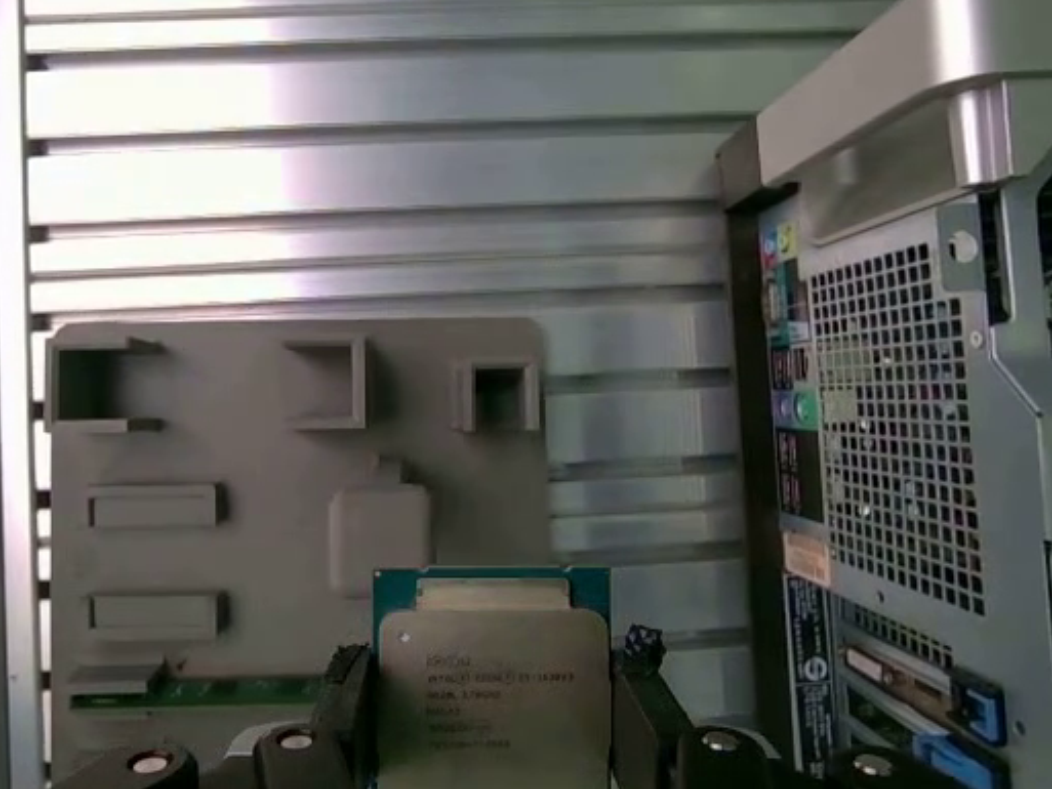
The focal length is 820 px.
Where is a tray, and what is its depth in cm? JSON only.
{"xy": [259, 453], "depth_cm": 35.9}
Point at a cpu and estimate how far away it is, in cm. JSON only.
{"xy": [491, 699], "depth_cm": 14.7}
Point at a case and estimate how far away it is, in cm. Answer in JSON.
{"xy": [897, 392], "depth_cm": 26.6}
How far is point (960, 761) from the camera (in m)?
0.237
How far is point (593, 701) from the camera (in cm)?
14.7
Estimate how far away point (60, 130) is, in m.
0.369
